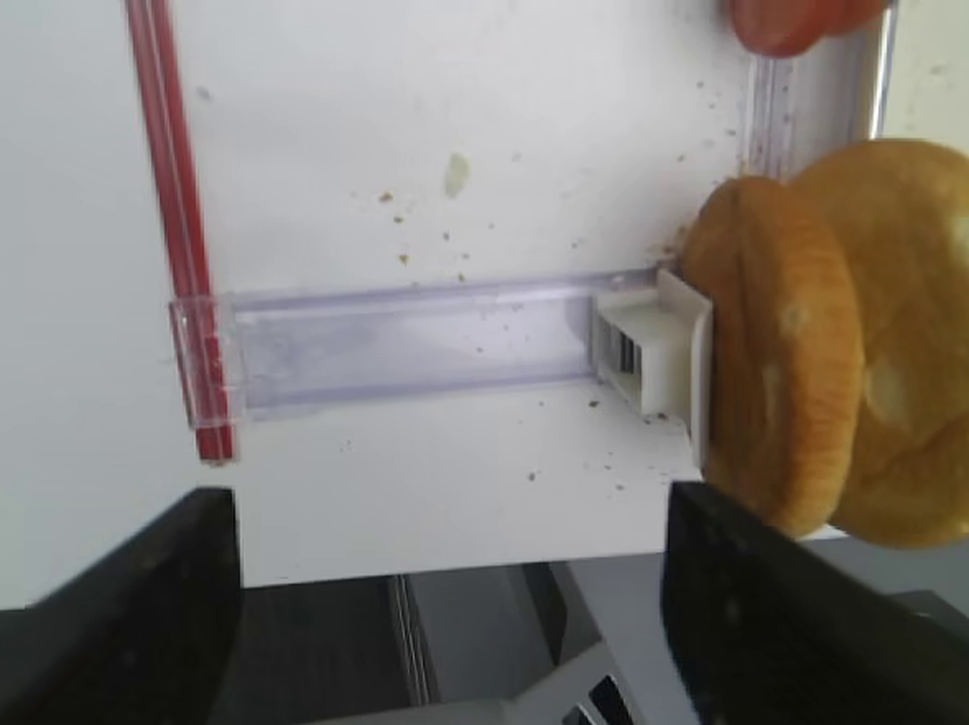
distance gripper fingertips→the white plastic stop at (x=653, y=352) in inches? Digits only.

4.0

